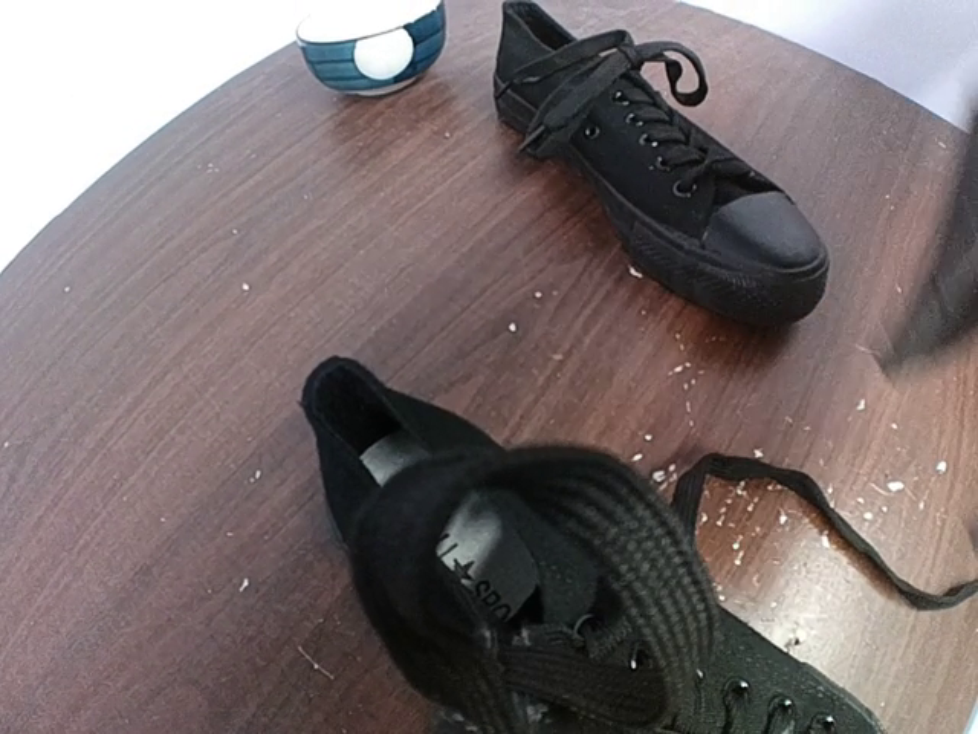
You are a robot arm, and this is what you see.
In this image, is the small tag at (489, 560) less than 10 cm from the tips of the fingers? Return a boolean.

true

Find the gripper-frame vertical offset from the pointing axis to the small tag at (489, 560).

2.6 cm down

